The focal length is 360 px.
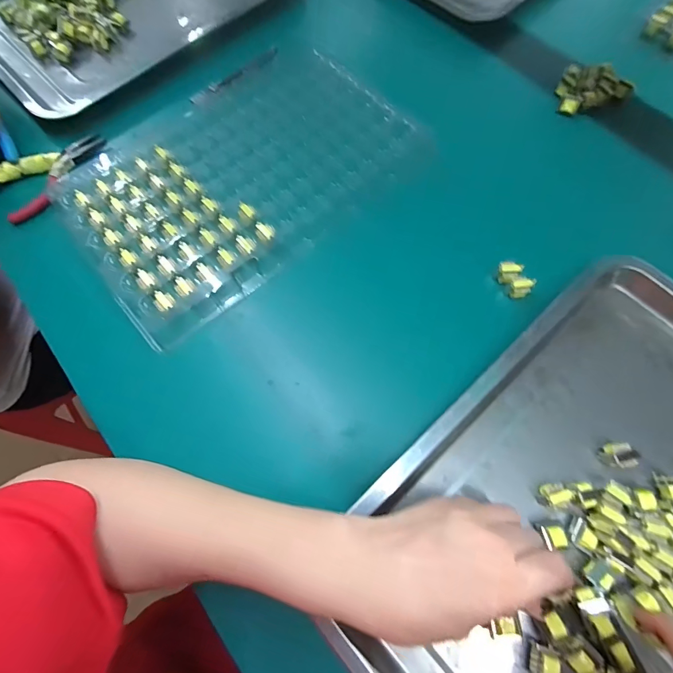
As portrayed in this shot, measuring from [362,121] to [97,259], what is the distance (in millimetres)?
306

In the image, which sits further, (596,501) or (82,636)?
(596,501)

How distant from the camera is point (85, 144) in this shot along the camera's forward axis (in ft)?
1.30

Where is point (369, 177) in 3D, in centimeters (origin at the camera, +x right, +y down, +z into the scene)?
(3.5, -16.8, 38.4)

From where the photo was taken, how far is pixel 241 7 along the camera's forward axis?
49.2 centimetres

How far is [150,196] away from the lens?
0.37m

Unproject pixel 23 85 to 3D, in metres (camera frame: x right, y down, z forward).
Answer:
(-0.363, -0.292, 0.421)

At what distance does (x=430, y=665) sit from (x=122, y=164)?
0.52 metres

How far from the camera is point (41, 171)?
0.40 m

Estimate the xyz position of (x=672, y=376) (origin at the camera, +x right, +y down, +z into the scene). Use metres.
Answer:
(0.287, 0.035, 0.311)

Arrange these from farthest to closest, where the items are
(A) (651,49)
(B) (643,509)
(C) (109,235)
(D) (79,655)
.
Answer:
(A) (651,49) > (C) (109,235) > (B) (643,509) > (D) (79,655)

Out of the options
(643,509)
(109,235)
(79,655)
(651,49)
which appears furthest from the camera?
(651,49)

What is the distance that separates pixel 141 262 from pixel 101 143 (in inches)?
6.90

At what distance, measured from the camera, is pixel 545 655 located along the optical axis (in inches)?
9.29

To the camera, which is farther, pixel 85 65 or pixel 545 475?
pixel 85 65

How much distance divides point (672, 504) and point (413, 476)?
7.29 inches

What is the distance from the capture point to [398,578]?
0.654ft

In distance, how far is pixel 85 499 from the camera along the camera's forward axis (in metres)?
0.21

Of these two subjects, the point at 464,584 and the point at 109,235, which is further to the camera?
the point at 109,235

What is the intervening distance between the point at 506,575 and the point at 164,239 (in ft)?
1.22

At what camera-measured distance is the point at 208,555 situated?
23.4cm

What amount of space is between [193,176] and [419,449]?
342 millimetres

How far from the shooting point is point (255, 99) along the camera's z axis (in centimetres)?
41.3
